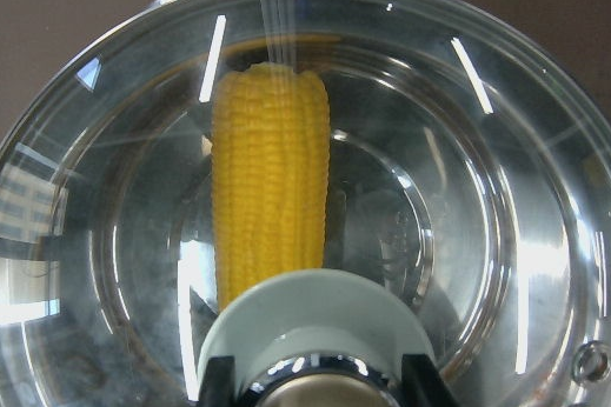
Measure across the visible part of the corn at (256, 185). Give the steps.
True size ≈ 4.9 cm
Endpoints: (212, 185), (326, 185)
Size in the image = 326 - 212 = 114 px
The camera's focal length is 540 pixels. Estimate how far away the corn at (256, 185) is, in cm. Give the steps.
Distance = focal length * true size / size in the image = 540 * 4.9 / 114 = 23.2 cm
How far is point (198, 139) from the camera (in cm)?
26.2
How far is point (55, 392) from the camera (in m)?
0.223
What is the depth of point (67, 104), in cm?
19.7
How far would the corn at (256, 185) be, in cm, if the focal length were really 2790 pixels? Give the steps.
Distance = focal length * true size / size in the image = 2790 * 4.9 / 114 = 119.9 cm
